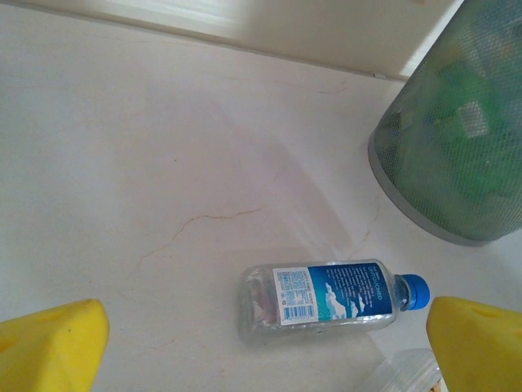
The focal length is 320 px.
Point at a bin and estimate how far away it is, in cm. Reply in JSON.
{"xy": [457, 139], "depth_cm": 30.1}
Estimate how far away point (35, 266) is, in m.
0.237
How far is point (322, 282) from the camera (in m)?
0.239
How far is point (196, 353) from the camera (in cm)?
23.5
